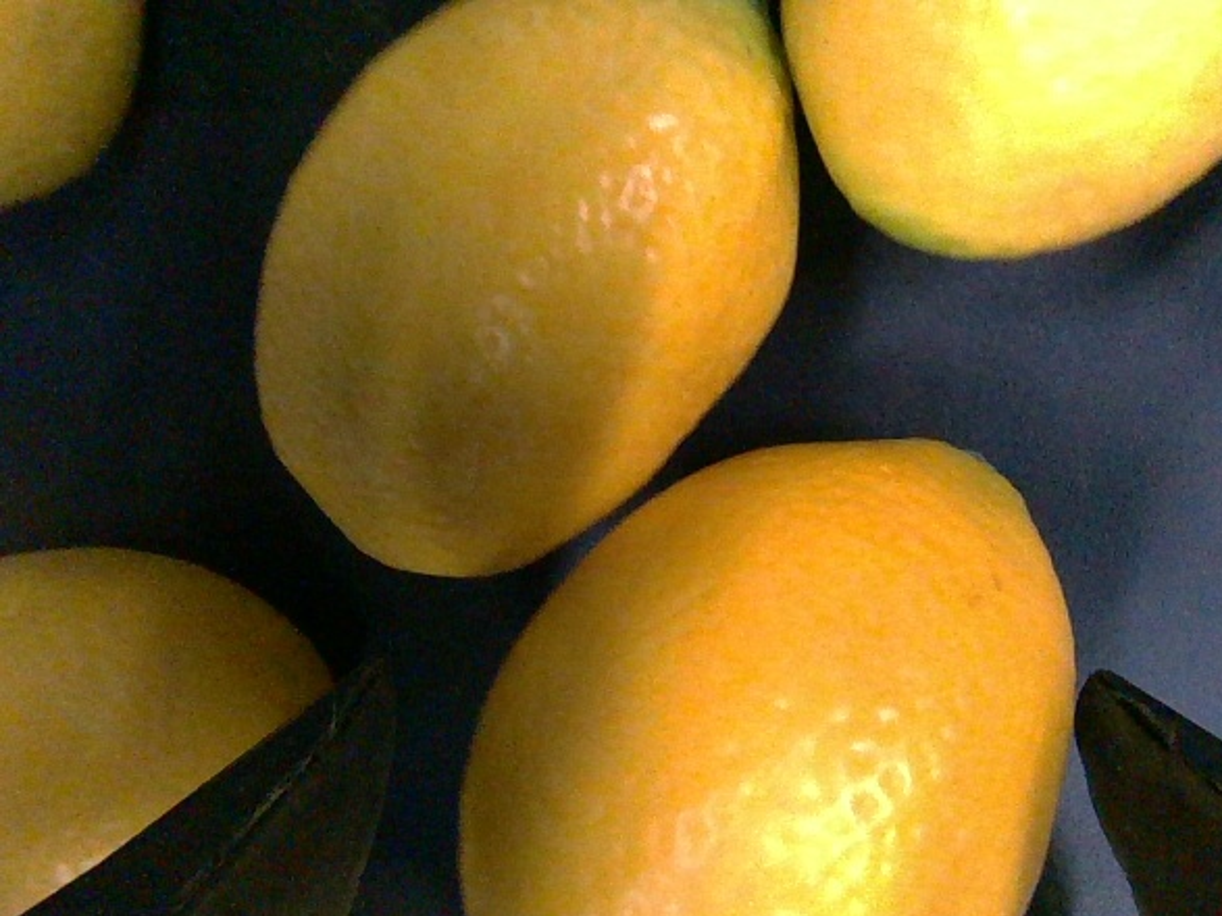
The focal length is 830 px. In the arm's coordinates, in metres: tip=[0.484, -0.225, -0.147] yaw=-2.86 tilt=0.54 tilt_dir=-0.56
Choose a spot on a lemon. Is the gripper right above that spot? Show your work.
Lemon: pixel (771, 729)
Spot straight below the gripper: (732, 695)
Gap right in the picture ≈ 0.011 m
Gap up in the picture ≈ 0.007 m (measured in the arm's xy plane; from this camera angle, the point appears below the landing spot)
Picture right, in the arm's axes = (cos(yaw), sin(yaw)) = (cos(-2.86), sin(-2.86)) = (-0.961, -0.278)
Picture up, in the arm's axes = (-sin(yaw), cos(yaw)) = (0.278, -0.961)
Move = gap right × picture right + gap up × picture up = 0.011 × (-0.961, -0.278) + 0.007 × (0.278, -0.961) = (-0.009, -0.010) m
New position = tip + move = (0.484, -0.225) + (-0.009, -0.010) = (0.475, -0.235) m
Distance to move = √((-0.009)² + (-0.010)²) = 0.013 m
Lined up (within 0.02 m)? 0.013 < 0.02, so yes
